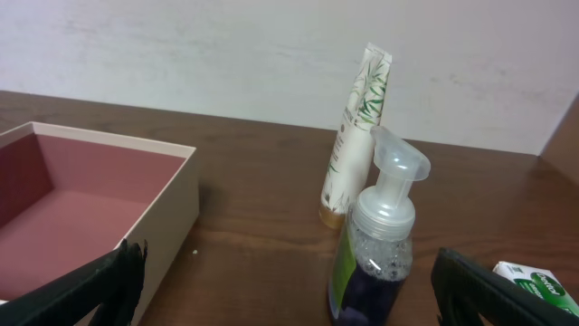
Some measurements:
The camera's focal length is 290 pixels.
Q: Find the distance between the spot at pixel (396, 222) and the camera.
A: 18.6cm
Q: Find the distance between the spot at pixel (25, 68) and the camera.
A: 57.1cm
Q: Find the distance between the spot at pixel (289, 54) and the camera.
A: 53.7cm
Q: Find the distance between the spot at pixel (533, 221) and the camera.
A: 41.6cm
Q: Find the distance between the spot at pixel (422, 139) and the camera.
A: 61.6cm
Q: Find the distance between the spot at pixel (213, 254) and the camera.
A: 30.6cm
